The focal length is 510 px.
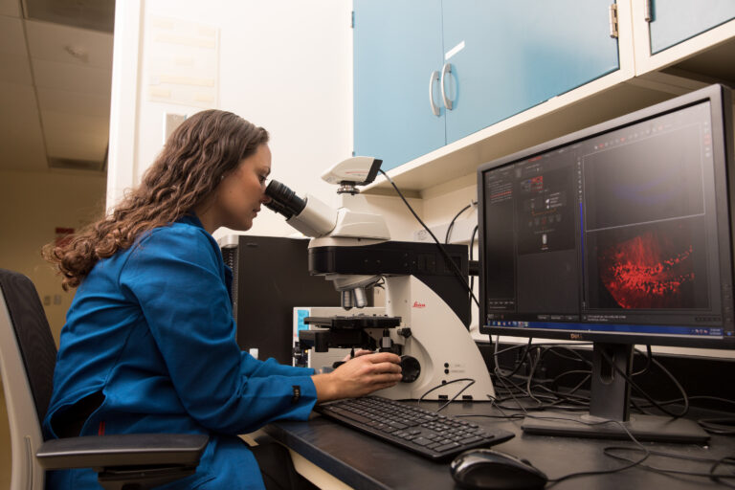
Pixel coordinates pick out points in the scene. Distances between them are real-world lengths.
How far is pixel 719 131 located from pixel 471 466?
53cm

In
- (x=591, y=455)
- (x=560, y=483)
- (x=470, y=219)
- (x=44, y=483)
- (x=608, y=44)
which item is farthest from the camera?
(x=470, y=219)

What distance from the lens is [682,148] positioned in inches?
27.8

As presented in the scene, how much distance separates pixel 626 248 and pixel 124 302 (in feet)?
2.60

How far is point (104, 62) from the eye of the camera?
3301 millimetres

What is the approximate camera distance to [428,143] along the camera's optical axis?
1575 mm

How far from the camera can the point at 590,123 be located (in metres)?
1.25

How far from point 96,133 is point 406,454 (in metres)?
4.94

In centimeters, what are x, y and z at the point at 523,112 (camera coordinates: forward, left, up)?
(121, -37, 31)

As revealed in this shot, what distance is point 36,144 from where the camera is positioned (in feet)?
16.2

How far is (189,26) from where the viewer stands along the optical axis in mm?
1879

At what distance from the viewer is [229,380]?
0.80 m

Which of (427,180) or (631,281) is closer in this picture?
(631,281)

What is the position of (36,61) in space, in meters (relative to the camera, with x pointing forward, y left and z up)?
(3.32, 2.15, 1.19)

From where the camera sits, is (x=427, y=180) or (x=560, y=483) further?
(x=427, y=180)

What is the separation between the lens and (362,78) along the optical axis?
6.56 ft

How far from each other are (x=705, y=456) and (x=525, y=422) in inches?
9.3

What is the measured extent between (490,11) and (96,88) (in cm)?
341

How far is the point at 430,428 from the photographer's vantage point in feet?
2.30

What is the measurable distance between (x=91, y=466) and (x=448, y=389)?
25.8 inches

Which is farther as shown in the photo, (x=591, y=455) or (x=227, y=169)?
(x=227, y=169)

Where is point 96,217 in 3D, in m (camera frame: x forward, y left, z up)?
(1.13, 0.60, 0.06)

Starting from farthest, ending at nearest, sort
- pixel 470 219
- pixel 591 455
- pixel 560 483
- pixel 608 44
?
pixel 470 219 → pixel 608 44 → pixel 591 455 → pixel 560 483
